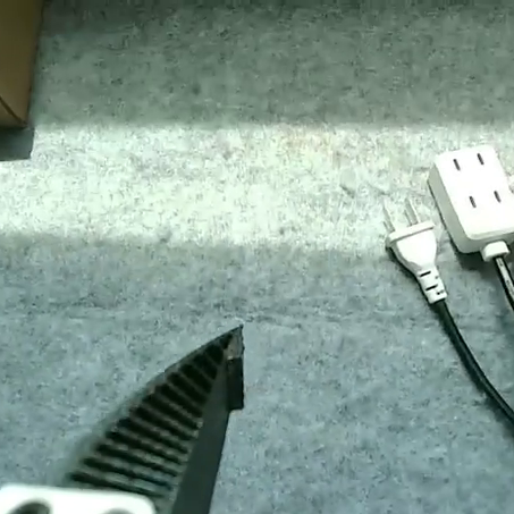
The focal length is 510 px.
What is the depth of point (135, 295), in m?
0.26
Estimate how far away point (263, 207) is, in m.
0.27
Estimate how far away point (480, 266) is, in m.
0.25
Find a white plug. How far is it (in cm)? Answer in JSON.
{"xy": [469, 178], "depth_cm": 24.2}
